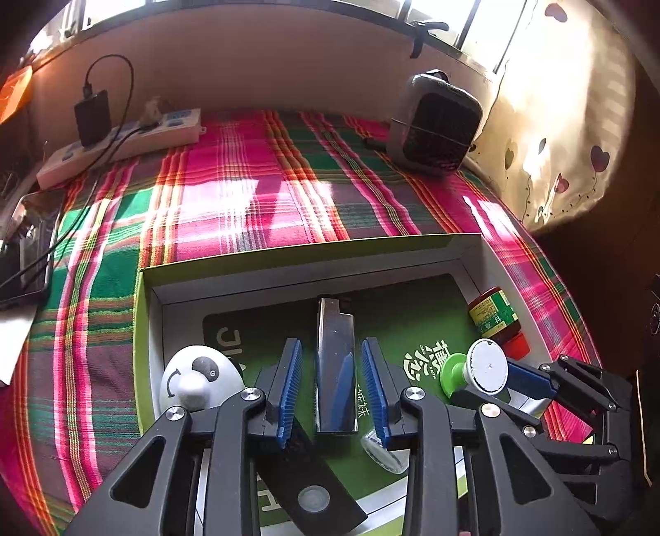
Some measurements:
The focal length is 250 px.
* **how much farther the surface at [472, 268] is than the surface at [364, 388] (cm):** 6.9
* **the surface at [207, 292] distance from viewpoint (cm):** 13.1
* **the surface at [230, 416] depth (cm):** 6.7
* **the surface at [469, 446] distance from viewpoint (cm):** 6.2
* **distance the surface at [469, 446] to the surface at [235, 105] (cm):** 47.2
